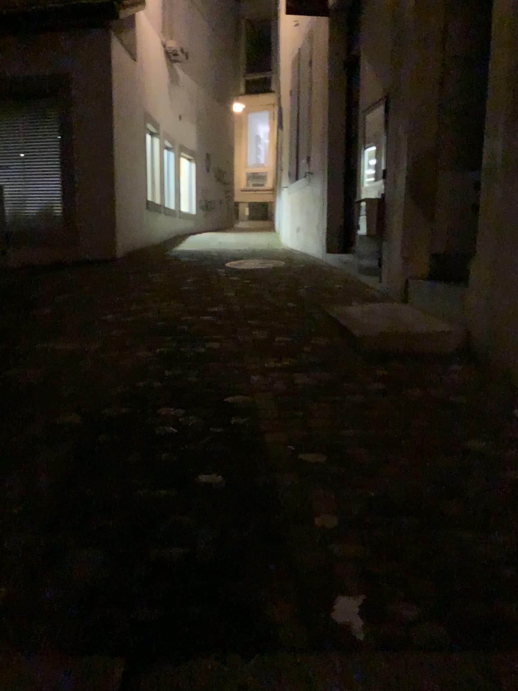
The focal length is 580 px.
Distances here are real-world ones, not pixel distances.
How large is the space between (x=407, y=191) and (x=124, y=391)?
2.84 meters

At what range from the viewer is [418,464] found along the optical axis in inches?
86.9

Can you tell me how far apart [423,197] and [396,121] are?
0.64m

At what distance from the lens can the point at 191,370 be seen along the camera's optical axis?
3045 mm

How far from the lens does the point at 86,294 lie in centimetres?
468

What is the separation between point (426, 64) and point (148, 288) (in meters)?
2.78

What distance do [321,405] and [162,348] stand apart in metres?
1.13

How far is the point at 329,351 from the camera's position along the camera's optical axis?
3.35 m

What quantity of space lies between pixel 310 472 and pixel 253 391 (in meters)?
0.73

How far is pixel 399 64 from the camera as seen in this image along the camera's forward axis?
4.38m

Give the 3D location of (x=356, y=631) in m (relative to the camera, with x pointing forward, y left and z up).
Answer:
(1.42, -0.24, -0.73)

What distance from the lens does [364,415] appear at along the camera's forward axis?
8.45 feet

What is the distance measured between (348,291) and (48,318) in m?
2.44

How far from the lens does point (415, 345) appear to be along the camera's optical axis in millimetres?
3250

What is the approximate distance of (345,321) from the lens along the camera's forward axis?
3836mm

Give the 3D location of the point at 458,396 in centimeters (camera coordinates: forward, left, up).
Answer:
(274, -96, -28)

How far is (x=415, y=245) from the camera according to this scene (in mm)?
4488

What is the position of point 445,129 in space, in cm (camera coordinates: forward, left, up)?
(427, -139, 154)
